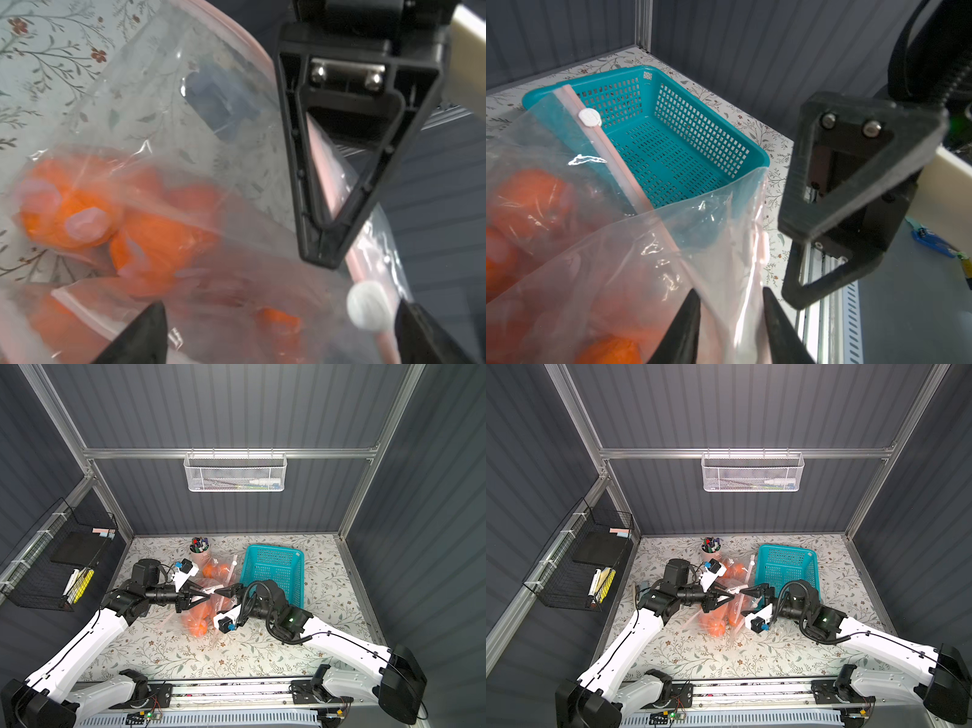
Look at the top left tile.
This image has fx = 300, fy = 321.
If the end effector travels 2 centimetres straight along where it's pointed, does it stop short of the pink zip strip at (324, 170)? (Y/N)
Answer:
Y
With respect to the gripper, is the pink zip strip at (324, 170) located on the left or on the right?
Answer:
That's right.
